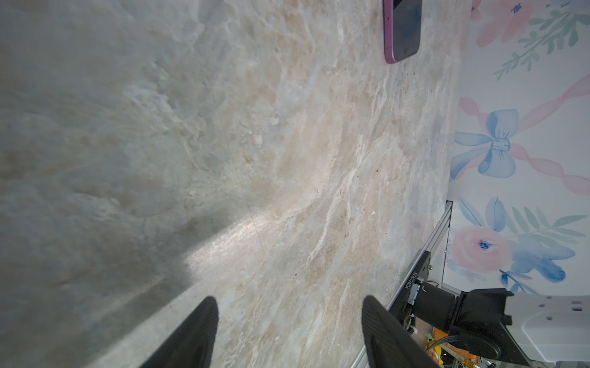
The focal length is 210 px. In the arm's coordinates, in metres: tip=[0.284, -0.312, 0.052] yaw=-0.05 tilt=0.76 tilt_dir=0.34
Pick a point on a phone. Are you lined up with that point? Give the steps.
Phone: pixel (402, 12)
Where the gripper would land if lowered vertically: (241, 267)
Offset right in the image ≈ 0.170 m
Offset up in the image ≈ 0.181 m
Image right, in the arm's axes = (cos(yaw), sin(yaw)) = (cos(-0.05), sin(-0.05)) = (0.999, -0.050)
Image up, in the arm's axes = (-sin(yaw), cos(yaw)) = (0.050, 0.999)
Move = offset right × image right + offset up × image up = 0.170 × (0.999, -0.050) + 0.181 × (0.050, 0.999) = (0.179, 0.172) m
Target = tip + move = (0.284, -0.312) + (0.179, 0.172) = (0.463, -0.140) m
Distance to move = √(0.179² + 0.172²) = 0.248 m
Lined up (within 0.02 m)? 0.248 ≥ 0.02, so no
